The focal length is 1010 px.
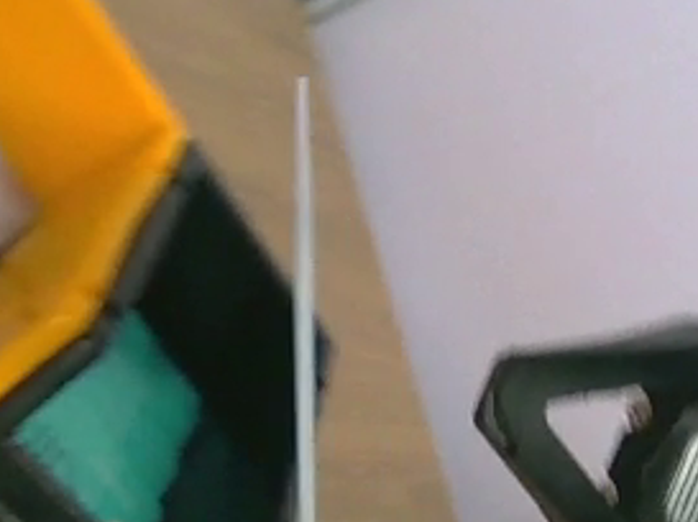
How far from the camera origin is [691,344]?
0.217m

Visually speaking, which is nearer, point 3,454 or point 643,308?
point 3,454

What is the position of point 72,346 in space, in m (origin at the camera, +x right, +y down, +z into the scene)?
(-0.086, 0.027, 0.309)

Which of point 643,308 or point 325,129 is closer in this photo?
point 643,308

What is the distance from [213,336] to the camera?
0.466 metres

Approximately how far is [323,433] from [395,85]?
0.386 meters

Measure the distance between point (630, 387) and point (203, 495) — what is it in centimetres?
24.9

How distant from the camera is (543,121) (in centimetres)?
82.5

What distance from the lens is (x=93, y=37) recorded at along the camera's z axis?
0.400 metres

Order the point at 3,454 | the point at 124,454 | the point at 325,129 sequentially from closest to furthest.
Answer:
the point at 3,454 → the point at 124,454 → the point at 325,129

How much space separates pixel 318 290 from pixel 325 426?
0.109 metres

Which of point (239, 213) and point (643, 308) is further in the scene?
point (643, 308)

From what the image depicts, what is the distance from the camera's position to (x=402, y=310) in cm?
84.9

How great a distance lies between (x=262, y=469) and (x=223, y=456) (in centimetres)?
3.0

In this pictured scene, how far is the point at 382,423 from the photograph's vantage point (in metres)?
0.693

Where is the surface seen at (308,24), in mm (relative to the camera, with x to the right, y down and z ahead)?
(-36, -198, 884)

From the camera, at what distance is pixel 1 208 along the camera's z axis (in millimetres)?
400

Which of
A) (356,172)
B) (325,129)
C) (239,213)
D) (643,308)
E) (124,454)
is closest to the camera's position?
(124,454)

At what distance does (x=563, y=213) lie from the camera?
80.3cm

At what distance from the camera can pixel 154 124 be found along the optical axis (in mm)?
414

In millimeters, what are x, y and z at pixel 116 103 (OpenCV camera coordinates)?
(-94, -62, 411)

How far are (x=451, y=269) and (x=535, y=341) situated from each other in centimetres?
9.4

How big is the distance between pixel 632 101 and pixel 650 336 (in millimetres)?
613
